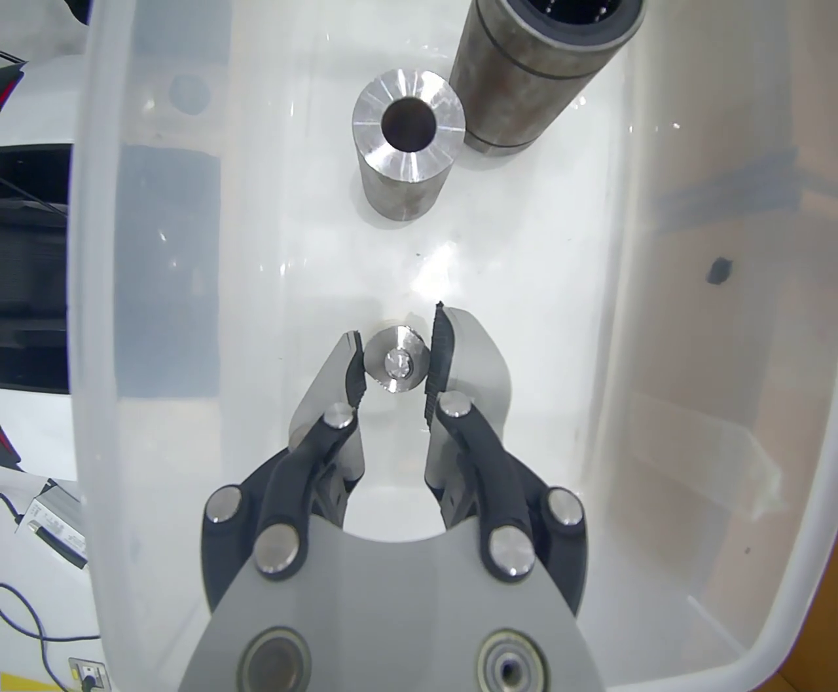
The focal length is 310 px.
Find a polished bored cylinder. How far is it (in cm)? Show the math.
Location: (407, 158)
Opposite edges: (356, 147), (465, 125)
Size in pixels = sqrt((465 - 356)^2 + (147 - 125)^2) = 111 px
Actual size: about 3.8 cm
Depth = focal length * actual size / size in pixels = 310 * 3.8 / 111 = 10.6 cm
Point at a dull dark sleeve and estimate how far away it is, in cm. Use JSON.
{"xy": [530, 80], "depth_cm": 9.7}
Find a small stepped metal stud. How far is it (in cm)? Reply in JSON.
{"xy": [396, 368], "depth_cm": 11.4}
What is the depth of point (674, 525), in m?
0.120
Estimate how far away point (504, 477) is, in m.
0.070
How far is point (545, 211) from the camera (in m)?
0.156
